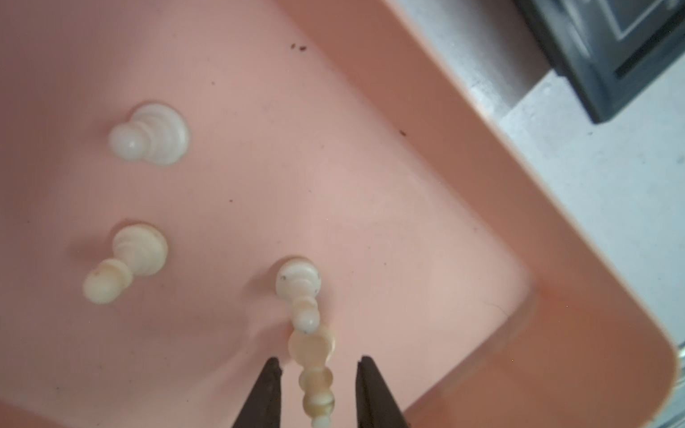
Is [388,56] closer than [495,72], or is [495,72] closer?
[388,56]

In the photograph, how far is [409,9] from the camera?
0.086 metres

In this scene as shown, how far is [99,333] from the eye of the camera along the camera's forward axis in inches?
4.03

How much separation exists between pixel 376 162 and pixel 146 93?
0.070 metres

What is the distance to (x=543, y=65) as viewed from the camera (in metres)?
0.099

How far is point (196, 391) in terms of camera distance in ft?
0.391

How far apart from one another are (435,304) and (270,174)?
0.080 metres

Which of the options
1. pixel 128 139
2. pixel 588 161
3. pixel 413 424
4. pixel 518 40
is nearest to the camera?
pixel 128 139

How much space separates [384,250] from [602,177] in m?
0.083

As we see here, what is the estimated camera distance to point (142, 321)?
0.103 meters

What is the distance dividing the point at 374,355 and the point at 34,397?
0.448 ft

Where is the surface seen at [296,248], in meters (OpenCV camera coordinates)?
(-0.016, 0.011, 0.103)

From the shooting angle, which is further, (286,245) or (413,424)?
(413,424)

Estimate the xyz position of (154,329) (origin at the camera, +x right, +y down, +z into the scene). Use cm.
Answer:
(-7.0, 4.0, 10.5)

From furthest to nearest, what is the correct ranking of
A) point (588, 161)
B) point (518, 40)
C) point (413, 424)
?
1. point (413, 424)
2. point (588, 161)
3. point (518, 40)

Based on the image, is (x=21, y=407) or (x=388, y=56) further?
(x=21, y=407)

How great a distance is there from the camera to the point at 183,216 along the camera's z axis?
9.2cm

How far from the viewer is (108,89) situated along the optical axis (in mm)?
77

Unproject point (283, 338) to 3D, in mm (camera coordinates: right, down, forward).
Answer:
(-23, 45, 116)

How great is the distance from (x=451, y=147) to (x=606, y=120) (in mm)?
42

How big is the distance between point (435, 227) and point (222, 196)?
0.074 metres

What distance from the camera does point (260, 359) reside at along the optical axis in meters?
0.118

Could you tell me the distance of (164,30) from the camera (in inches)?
2.94
